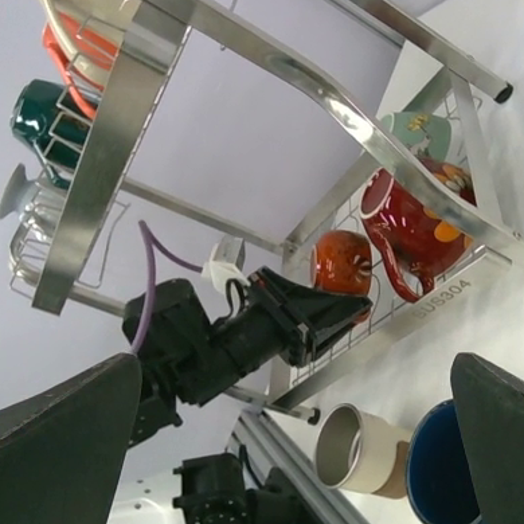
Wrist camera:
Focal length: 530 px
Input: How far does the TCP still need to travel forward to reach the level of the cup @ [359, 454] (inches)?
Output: Around 4.0 in forward.
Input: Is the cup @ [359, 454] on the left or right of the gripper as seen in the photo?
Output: Right, that's it.
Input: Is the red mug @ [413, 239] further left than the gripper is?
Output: No
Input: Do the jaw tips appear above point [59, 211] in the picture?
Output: No.
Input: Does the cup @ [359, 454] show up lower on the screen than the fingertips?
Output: Yes.
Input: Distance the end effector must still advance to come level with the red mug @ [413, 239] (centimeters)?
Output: 25.5 cm more.
